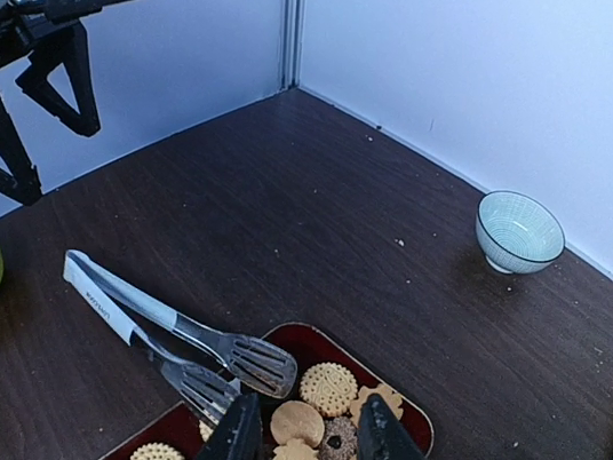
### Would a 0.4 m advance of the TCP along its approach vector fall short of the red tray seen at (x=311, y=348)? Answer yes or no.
No

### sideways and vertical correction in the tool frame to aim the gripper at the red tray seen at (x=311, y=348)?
Right: 0.005 m, down: 0.159 m

